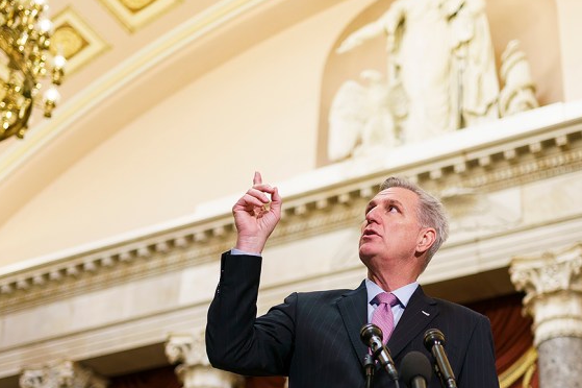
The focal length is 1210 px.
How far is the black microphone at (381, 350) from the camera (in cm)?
261.9
